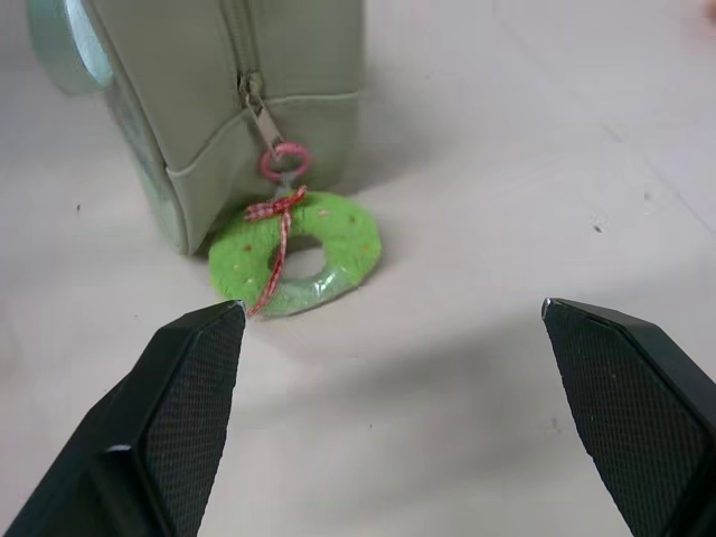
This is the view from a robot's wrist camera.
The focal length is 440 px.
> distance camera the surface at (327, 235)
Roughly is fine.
22 centimeters
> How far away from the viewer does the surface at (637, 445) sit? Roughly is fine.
7 centimeters
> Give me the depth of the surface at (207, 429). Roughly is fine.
8 centimeters
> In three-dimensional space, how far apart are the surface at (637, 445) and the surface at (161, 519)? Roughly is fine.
7 centimeters
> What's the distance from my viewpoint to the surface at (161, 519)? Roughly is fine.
6 centimeters
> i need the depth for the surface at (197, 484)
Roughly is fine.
7 centimeters
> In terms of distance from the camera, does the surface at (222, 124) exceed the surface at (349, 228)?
nope
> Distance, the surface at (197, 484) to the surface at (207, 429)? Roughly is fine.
1 centimeter
